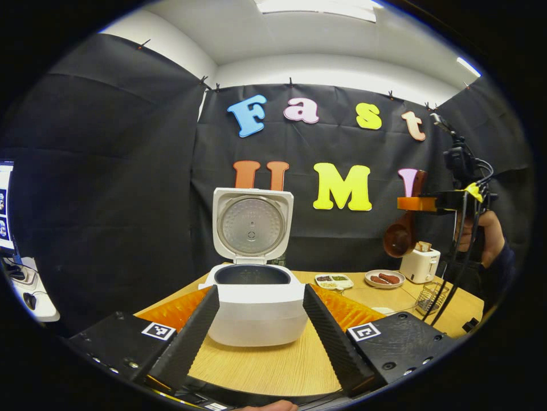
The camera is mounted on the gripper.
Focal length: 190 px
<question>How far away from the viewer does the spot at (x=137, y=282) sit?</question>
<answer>23.8 inches</answer>
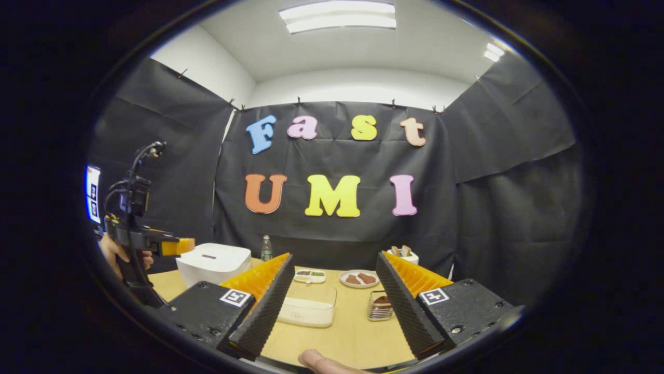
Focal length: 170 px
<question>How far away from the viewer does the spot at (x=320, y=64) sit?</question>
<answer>69.5 inches</answer>
